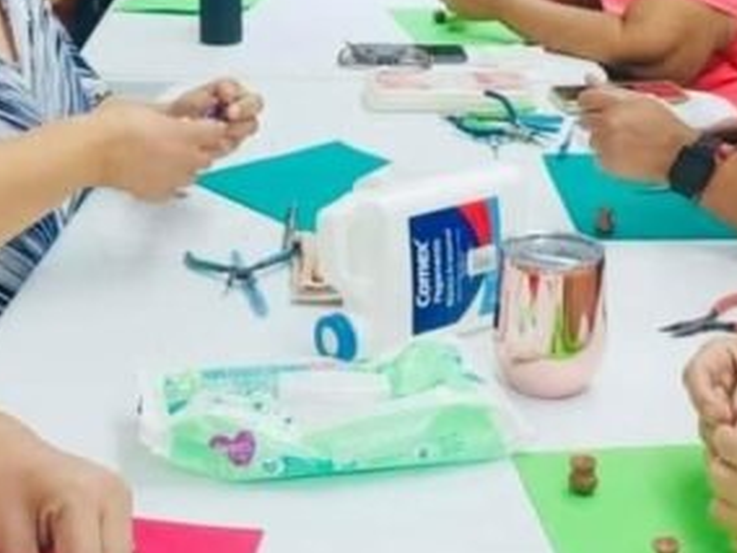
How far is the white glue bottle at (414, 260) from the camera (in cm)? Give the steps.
Edges: (317, 235), (506, 235)
Physical size parallel to the image plane ≈ 16.5 cm
Apparent size = 506 - 317 = 189 px
Focal length ≈ 1440 px
Distance from the camera = focal length · physical size / apparent size = 1440 · 16.5 / 189 = 125.7 cm
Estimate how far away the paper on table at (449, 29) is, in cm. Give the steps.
Edges: (391, 11), (524, 43)
Physical size parallel to the image plane ≈ 24.3 cm
Apparent size = √((524 - 391)² + (43 - 11)²) = 137 px
Distance from the camera = focal length · physical size / apparent size = 1440 · 24.3 / 137 = 255.4 cm
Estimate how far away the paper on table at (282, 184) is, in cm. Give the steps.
Edges: (226, 199), (387, 161)
Physical size parallel to the image plane ≈ 19.9 cm
Apparent size = √((387 - 226)² + (199 - 161)²) = 165 px
Distance from the camera = focal length · physical size / apparent size = 1440 · 19.9 / 165 = 173.7 cm
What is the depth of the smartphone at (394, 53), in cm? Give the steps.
Edges: (337, 55), (466, 55)
Physical size parallel to the image plane ≈ 20.3 cm
Apparent size = 466 - 337 = 129 px
Distance from the camera = focal length · physical size / apparent size = 1440 · 20.3 / 129 = 226.6 cm
